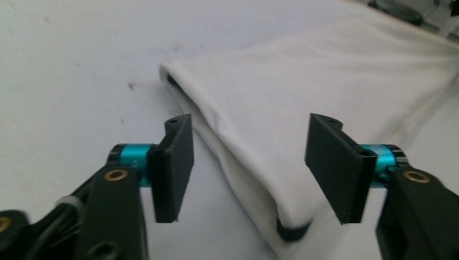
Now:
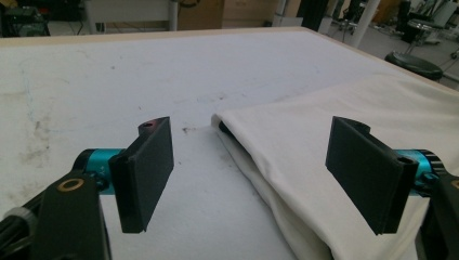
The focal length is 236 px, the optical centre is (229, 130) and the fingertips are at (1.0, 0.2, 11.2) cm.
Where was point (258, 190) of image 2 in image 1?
[207, 143]
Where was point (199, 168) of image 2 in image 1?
[144, 125]
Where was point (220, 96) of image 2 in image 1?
[174, 47]
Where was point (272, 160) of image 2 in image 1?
[222, 112]
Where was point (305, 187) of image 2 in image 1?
[258, 138]
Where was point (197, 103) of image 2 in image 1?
[147, 56]
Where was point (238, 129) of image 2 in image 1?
[187, 81]
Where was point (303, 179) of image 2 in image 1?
[257, 129]
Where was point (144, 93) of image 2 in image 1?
[85, 48]
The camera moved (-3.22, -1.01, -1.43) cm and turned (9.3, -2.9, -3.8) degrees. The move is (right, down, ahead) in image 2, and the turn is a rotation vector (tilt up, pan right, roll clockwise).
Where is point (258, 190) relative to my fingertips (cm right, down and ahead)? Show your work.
Same point in image 1: (207, 143)
Lens distortion: small
Without the rotation = (207, 143) rotated by (-9.3, 2.9, 3.8) degrees = (217, 181)
Shift in x = 217 − 258 = -41 px
Pixels from centre = 217 − 229 = -12 px
Depth = (focal length × move right − pixels from centre × move ahead) ÷ shift = (236 × (-3.22) − (-12) × (-1.43)) ÷ (-41) = (-759.92 − 17.16) ÷ (-41) = -777.08 ÷ (-41) = 19.0 cm
Right of the camera = (x − centre x) × depth ÷ focal length = (258 − 229) × 19.0 ÷ 236 = 2.3 cm
Down from the camera = (y − centre y) × depth ÷ focal length = (190 − 130) × 19.0 ÷ 236 = 4.8 cm
Offset = (right, down, depth) − fingertips = (2.3, 4.8, 19.0) − (1.0, 0.2, 11.2) = (1.3, 4.6, 7.8) cm
Between the fingers? no
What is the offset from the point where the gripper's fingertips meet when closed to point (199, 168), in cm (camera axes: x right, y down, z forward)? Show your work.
Same point in image 1: (144, 125)
Lens distortion: small
Without the rotation = (144, 125) rotated by (-9.3, 2.9, 3.8) degrees = (156, 158)
Shift in x = 156 − 199 = -43 px
Pixels from centre = 156 − 229 = -73 px
Depth = (focal length × move right − pixels from centre × move ahead) ÷ shift = (236 × (-3.22) − (-73) × (-1.43)) ÷ (-43) = (-759.92 − 104.39) ÷ (-43) = -864.31 ÷ (-43) = 20.1 cm
Right of the camera = (x − centre x) × depth ÷ focal length = (199 − 229) × 20.1 ÷ 236 = -2.6 cm
Down from the camera = (y − centre y) × depth ÷ focal length = (168 − 130) × 20.1 ÷ 236 = 3.2 cm
Offset = (right, down, depth) − fingertips = (-2.6, 3.2, 20.1) − (1.0, 0.2, 11.2) = (-3.6, 3.0, 8.9) cm
Between the fingers? no
